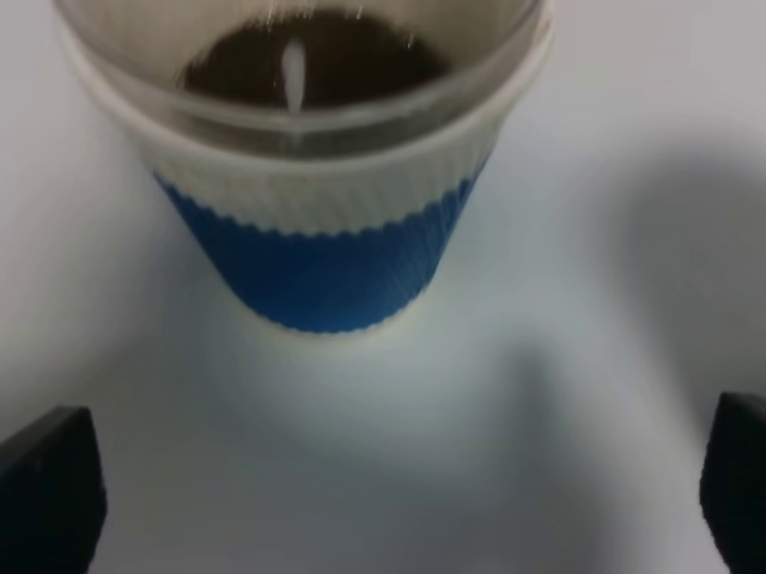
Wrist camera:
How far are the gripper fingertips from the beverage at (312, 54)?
95 mm.

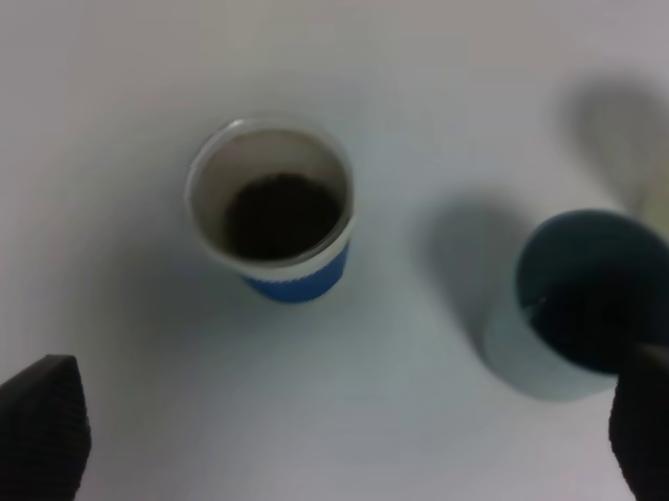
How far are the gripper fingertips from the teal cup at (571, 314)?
245 mm.

